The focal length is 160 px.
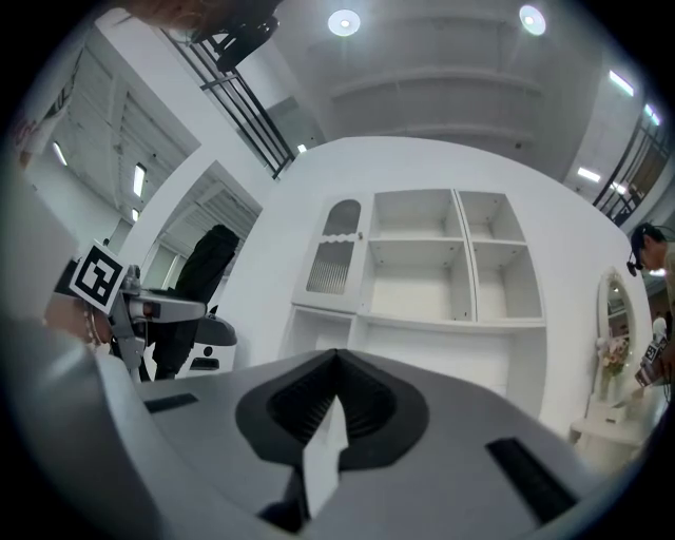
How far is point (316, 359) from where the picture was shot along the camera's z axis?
0.093m

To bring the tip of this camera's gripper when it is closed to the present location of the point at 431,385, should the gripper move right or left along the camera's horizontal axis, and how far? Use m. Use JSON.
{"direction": "right", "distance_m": 0.050}

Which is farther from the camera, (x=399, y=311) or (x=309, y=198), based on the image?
(x=309, y=198)

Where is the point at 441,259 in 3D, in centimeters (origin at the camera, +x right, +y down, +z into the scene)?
(47.5, -5.4, 67.3)

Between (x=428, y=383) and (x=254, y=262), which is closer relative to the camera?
(x=428, y=383)

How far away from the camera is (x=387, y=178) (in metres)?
1.201

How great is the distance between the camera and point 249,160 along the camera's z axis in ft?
4.938

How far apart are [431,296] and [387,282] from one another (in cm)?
23.4

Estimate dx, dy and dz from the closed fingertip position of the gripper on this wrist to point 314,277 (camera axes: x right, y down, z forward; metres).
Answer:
(-0.103, -0.025, 0.568)

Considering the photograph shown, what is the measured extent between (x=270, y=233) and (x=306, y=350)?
114.7 cm

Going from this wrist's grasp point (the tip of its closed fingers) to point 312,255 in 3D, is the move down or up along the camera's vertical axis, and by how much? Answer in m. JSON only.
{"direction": "up", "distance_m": 0.126}

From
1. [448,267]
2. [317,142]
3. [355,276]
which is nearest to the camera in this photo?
[355,276]

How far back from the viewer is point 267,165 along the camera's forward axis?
1999mm

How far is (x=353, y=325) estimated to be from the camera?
1.781ft

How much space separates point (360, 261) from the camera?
2.058ft

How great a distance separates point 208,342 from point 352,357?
0.904 metres

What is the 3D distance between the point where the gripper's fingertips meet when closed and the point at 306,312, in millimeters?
629

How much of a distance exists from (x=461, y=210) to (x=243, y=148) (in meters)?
2.183

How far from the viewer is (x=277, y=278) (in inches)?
44.18

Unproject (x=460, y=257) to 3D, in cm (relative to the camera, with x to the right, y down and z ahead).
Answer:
(49.0, -5.5, 55.8)

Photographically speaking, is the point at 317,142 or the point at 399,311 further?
the point at 317,142

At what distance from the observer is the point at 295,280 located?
1.050m

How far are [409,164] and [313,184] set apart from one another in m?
0.982

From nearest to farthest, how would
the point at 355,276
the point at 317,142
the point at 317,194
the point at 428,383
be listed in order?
the point at 428,383 < the point at 355,276 < the point at 317,194 < the point at 317,142

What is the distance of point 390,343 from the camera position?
2.236 ft

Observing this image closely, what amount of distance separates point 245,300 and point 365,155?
6.176 ft

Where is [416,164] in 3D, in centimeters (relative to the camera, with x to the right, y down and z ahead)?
(67.7, -96.3, 118.4)
